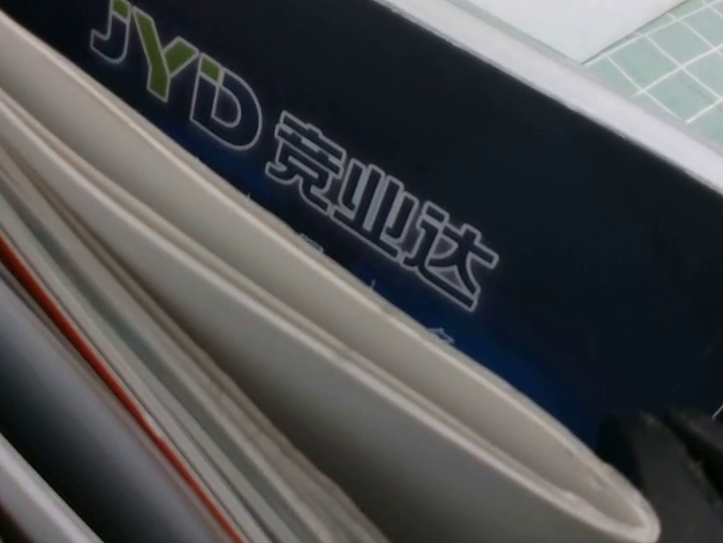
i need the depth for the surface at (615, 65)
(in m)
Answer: 0.724 metres.
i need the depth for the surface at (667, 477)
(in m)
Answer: 0.093 metres.
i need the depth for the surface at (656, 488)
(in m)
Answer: 0.091 metres.
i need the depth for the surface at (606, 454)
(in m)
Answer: 0.109 metres.
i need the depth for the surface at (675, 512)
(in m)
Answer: 0.086 metres.
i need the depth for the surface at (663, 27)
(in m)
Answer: 0.774 metres.
